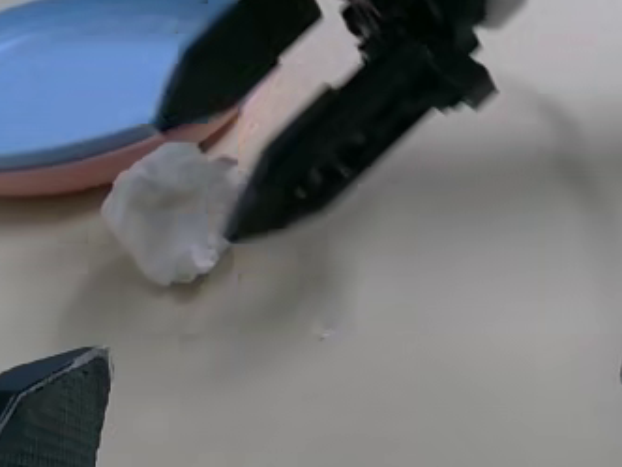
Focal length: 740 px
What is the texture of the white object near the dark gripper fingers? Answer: Crumpled and wrinkled
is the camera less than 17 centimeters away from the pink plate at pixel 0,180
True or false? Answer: False.
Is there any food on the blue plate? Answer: No, there is no food visible on the blue plate.
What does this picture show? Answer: Dark gripper fingers are near a crumpled white wad on a pale surface, beside a blue dish stacked on a pink one.
